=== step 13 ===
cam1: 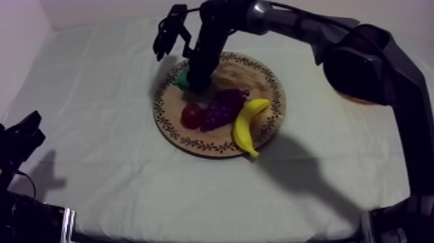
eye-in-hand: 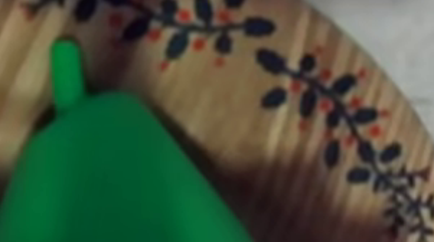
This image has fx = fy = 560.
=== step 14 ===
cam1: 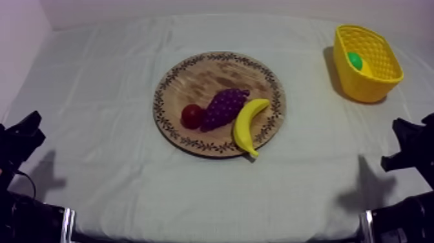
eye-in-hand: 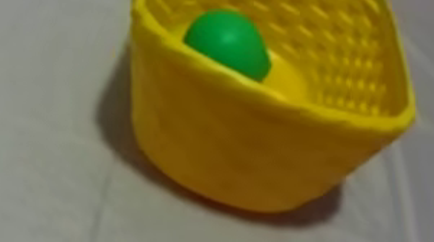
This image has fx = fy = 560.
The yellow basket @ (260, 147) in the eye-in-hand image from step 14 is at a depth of 30 centimetres.
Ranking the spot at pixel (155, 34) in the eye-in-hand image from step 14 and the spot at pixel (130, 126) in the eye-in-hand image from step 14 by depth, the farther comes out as the spot at pixel (130, 126) in the eye-in-hand image from step 14.
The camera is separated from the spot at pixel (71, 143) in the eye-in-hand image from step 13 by 11 centimetres.
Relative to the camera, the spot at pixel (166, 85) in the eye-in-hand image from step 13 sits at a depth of 14 centimetres.
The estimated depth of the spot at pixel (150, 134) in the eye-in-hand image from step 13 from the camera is 12 centimetres.
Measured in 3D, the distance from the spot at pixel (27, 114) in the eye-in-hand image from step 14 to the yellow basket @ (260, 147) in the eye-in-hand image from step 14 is 15 centimetres.
